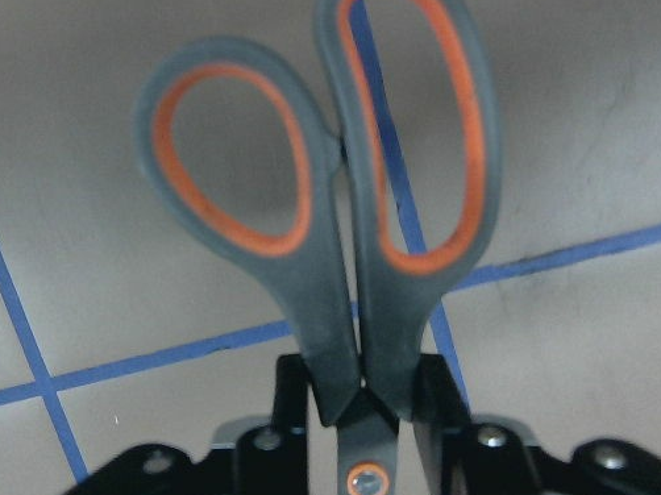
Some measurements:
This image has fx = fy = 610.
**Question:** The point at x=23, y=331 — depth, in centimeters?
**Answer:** 35.2cm

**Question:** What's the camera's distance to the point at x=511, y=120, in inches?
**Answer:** 12.9in

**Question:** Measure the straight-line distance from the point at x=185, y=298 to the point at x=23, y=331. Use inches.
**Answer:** 3.9in

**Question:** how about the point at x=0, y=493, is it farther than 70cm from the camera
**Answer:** no

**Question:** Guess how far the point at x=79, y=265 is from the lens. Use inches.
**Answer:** 13.5in

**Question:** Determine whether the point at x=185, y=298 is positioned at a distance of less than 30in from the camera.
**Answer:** yes

